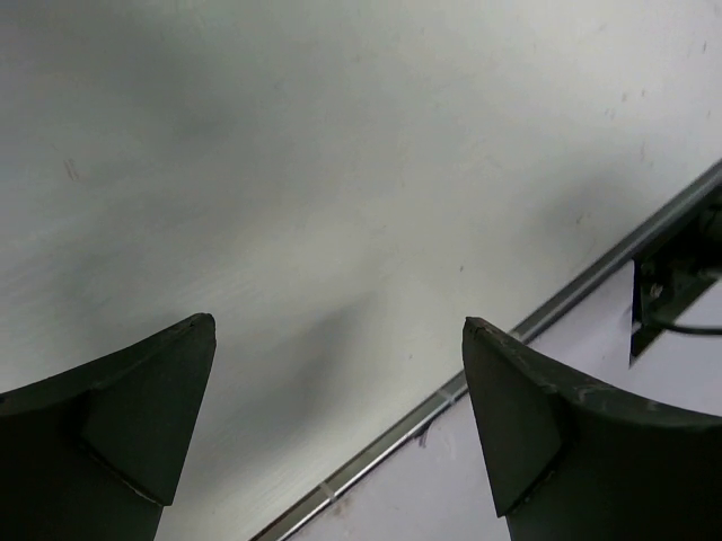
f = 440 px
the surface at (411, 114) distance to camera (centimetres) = 21.8
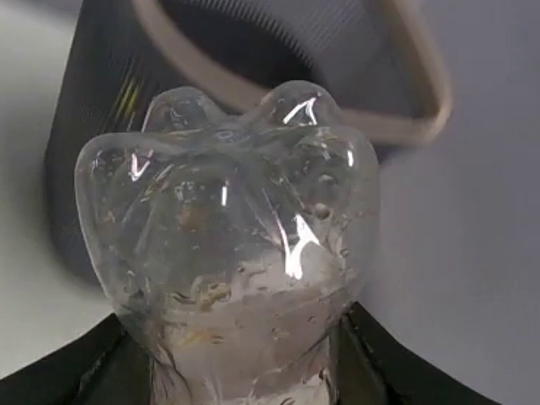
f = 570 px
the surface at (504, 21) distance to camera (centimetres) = 63.2
